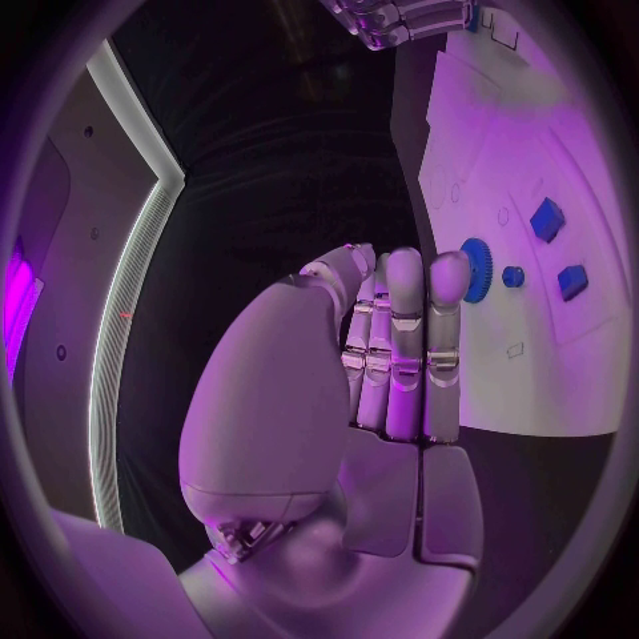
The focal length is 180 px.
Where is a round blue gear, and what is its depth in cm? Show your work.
Location: (479, 258)
Endpoints: (475, 238), (479, 301)
Size in pixels = sqrt((479 - 475)^2 + (301 - 238)^2) = 63 px
Physical size: about 5.4 cm
Depth = focal length * physical size / size in pixels = 180 * 5.4 / 63 = 15.4 cm
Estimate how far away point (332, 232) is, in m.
0.727
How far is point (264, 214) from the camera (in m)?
0.807
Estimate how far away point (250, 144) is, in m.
0.927
